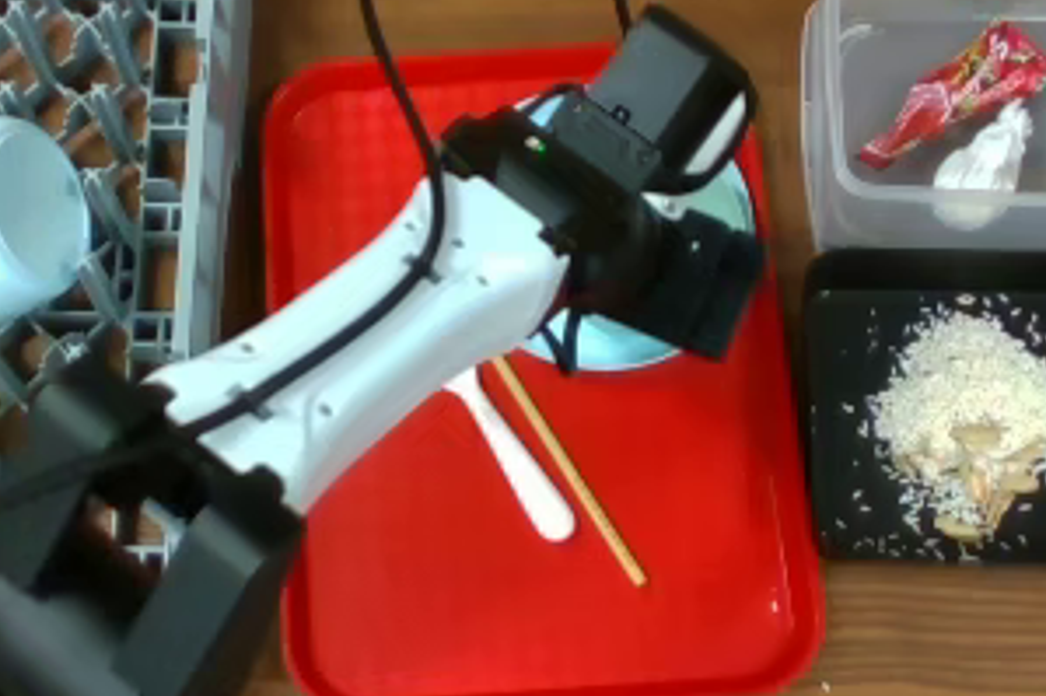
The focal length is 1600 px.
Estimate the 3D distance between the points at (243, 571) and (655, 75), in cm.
30.8
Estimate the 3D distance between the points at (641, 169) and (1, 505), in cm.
30.6
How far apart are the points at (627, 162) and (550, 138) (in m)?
0.053
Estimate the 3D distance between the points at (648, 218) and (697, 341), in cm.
8.6
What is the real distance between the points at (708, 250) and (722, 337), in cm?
4.6
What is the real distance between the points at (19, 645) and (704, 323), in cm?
41.0
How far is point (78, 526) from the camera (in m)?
0.530
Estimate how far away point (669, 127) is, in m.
0.673
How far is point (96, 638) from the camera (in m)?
0.502
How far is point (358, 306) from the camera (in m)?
0.542
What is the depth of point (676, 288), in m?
0.780
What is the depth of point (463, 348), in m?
0.577
